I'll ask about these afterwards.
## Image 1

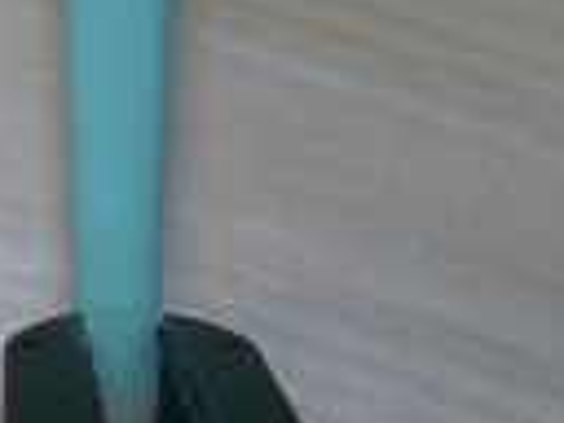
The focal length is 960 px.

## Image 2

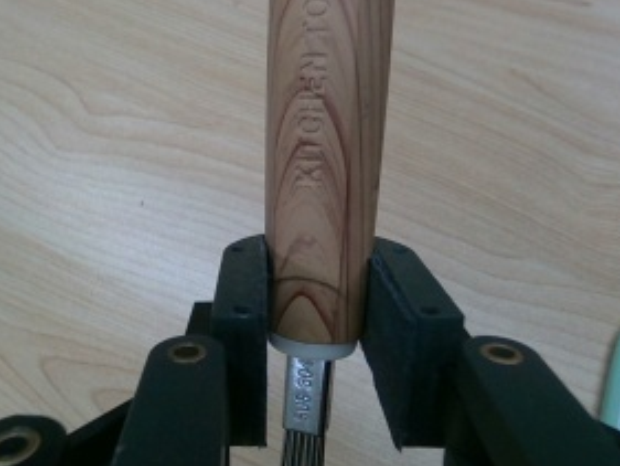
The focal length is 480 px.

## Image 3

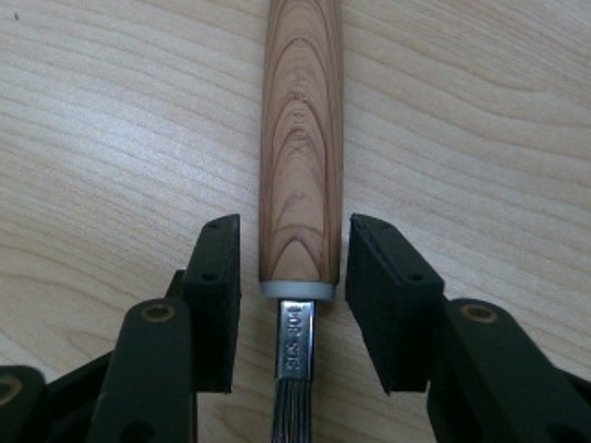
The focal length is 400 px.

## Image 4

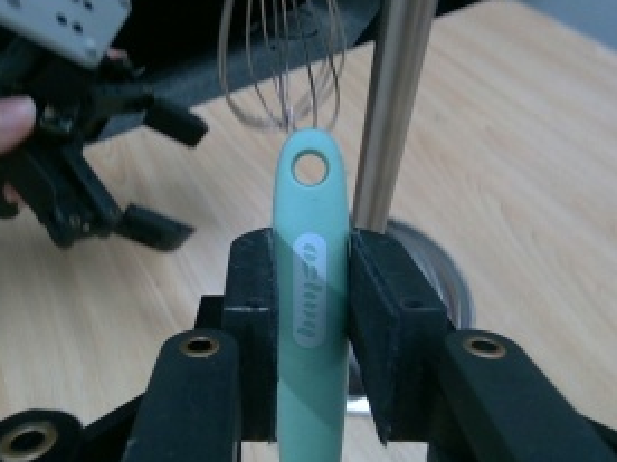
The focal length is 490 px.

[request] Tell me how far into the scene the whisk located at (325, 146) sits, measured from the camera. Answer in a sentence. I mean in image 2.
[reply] The whisk located at (325, 146) is at a depth of 8.7 cm.
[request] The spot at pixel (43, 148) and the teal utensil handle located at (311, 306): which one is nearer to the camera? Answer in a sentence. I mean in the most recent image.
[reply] The nearer to the camera, of the spot at pixel (43, 148) and the teal utensil handle located at (311, 306), is the teal utensil handle located at (311, 306).
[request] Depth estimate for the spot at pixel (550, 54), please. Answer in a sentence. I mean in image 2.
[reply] The spot at pixel (550, 54) appears at a camera distance of 25.1 cm.
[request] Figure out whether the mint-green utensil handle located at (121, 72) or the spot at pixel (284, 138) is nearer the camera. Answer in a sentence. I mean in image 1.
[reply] From the camera's viewpoint, the closer of the spot at pixel (284, 138) and the mint-green utensil handle located at (121, 72) is the mint-green utensil handle located at (121, 72).
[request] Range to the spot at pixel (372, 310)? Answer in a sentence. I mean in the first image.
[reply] The distance between the lens and the spot at pixel (372, 310) is 12.7 cm.
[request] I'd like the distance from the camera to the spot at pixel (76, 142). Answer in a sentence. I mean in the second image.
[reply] From the look of it, the spot at pixel (76, 142) is 23.5 cm from the camera.
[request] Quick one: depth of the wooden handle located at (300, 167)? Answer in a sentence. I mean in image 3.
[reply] The camera sees the wooden handle located at (300, 167) at a depth of 10.7 cm.
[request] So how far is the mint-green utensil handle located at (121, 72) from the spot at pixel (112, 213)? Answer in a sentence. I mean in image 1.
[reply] The vector from the mint-green utensil handle located at (121, 72) to the spot at pixel (112, 213) has a length of 1.4 cm.
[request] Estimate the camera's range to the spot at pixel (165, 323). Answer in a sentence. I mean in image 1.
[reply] The z-distance from the camera to the spot at pixel (165, 323) is 10.0 cm.
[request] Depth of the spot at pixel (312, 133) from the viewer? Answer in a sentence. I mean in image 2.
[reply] In camera coordinates, the spot at pixel (312, 133) has a depth of 8.7 cm.
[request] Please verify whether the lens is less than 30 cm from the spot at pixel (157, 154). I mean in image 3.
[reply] yes
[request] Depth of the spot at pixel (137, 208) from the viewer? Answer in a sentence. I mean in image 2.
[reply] The distance between the camera and the spot at pixel (137, 208) comes out to 22.1 cm.
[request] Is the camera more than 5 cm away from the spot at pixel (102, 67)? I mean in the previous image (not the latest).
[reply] yes
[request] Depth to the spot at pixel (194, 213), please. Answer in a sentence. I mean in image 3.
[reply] The spot at pixel (194, 213) is at a depth of 12.1 cm.
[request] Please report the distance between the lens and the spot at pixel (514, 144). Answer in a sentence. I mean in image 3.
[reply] Looking through the camera, the spot at pixel (514, 144) is about 13.1 cm away.
